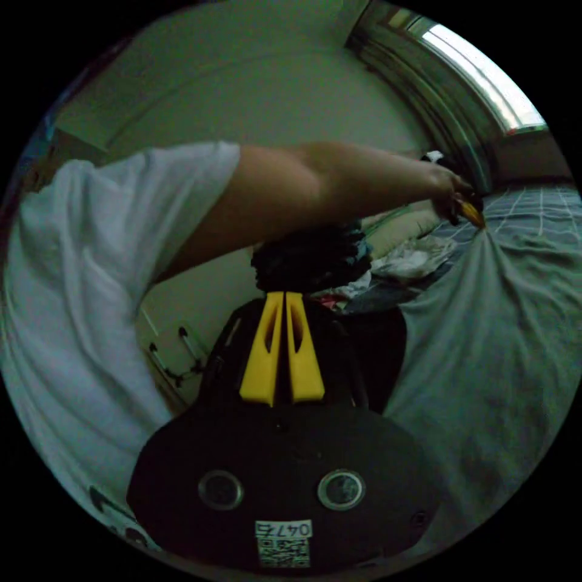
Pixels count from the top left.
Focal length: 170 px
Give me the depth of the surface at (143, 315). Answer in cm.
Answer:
Approximately 117 cm.
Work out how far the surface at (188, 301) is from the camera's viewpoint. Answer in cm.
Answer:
Approximately 128 cm.
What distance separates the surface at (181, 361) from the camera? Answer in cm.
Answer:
Approximately 126 cm.
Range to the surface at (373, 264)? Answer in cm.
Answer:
Approximately 68 cm.
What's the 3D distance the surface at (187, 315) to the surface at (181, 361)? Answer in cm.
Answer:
Approximately 43 cm.
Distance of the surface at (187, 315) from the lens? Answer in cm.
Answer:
Approximately 128 cm.
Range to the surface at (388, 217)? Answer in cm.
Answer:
Approximately 79 cm.
